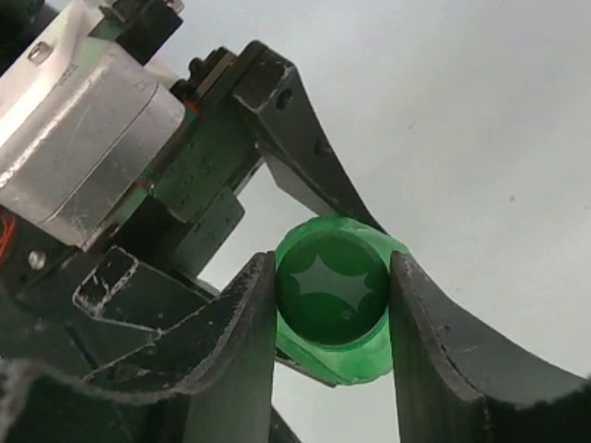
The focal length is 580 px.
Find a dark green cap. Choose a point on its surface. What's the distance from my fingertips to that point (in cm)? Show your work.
Where the fingertips would meet: at (333, 267), depth: about 14.9 cm
Dark green cap: at (333, 279), depth: about 13.8 cm
Ahead = object depth - fingertip depth = 13.8 - 14.9 = -1.1 cm
Right of the fingertips: about 0.0 cm
Down from the fingertips: about 0.2 cm
Total distance = sqrt(ahead^2 + right^2 + down^2) = sqrt((-1.1)^2 + 0.0^2 + 0.2^2) = 1.1 cm
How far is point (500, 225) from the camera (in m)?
0.454
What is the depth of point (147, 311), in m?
0.187
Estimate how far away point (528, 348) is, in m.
0.420
